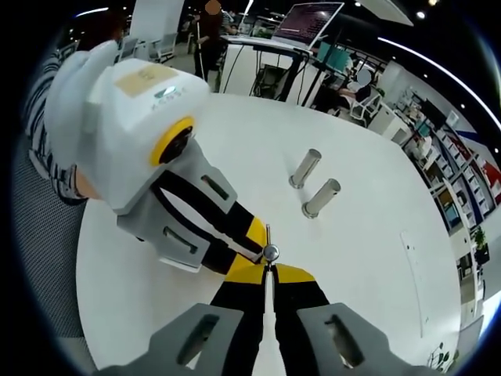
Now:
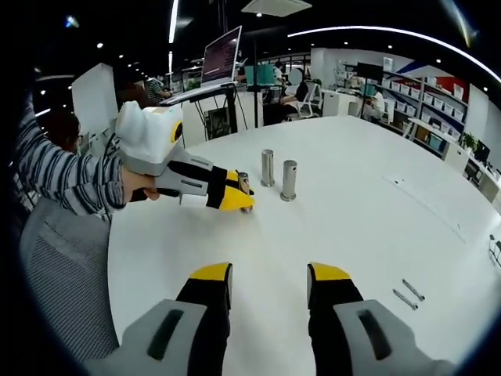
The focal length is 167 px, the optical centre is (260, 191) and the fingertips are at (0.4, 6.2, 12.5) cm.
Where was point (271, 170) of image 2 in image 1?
[308, 173]
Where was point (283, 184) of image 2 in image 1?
[313, 197]
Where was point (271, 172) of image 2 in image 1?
[306, 175]
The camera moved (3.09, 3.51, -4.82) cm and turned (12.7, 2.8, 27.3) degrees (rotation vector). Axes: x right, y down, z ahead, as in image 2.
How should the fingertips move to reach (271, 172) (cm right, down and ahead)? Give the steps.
Match in image 1: (306, 175)
Lens distortion: small
Without the rotation = (306, 175) rotated by (-12.7, -2.8, -27.3) degrees = (294, 194)
Disparity in x = 294 − 271 = 23 px
Pixels from centre = 294 − 260 = 34 px
Depth = (focal length × move right − pixels from centre × move ahead) / disparity = (167 × 3.09 − 34 × (-4.82)) / 23 = (516.03 − (-163.88)) / 23 = 679.91 / 23 = 29.6 cm
Right of the camera = (x − centre x) × depth / focal length = (271 − 260) × 29.6 / 167 = 1.9 cm
Down from the camera = (y − centre y) × depth / focal length = (172 − 191) × 29.6 / 167 = -3.4 cm
Offset = (right, down, depth) − fingertips = (1.9, -3.4, 29.6) − (0.4, 6.2, 12.5) = (1.5, -9.6, 17.1) cm
Between the fingers? no
